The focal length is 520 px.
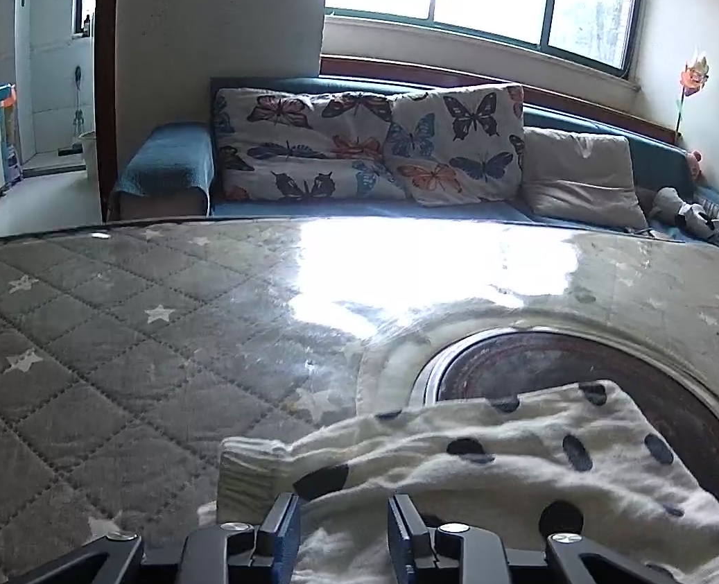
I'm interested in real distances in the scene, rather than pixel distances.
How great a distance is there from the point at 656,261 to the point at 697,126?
2359mm

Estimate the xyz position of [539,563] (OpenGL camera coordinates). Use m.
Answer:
(0.035, -0.049, -0.083)

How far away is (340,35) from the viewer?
225.3 centimetres

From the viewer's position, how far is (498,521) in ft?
0.55

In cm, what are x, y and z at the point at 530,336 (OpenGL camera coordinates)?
(12.6, -3.0, -36.6)

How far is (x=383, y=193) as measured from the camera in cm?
164.1

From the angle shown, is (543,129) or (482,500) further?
(543,129)

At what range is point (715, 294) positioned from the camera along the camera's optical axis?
1.703 ft

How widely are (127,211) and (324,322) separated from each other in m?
0.91

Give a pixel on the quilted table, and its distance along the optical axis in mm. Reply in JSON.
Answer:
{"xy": [14, 379], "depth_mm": 253}

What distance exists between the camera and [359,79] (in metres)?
1.90

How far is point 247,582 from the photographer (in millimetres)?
90

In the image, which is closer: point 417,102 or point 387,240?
point 387,240

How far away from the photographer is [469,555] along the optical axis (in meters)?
0.08

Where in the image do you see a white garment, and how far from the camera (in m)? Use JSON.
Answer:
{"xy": [514, 469], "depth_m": 0.178}

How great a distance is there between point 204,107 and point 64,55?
2.49 m

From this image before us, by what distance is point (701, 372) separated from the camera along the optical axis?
13.77 inches

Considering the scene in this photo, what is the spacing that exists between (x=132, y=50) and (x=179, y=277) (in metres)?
1.65

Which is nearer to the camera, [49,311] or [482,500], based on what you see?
[482,500]

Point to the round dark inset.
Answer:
(584, 371)
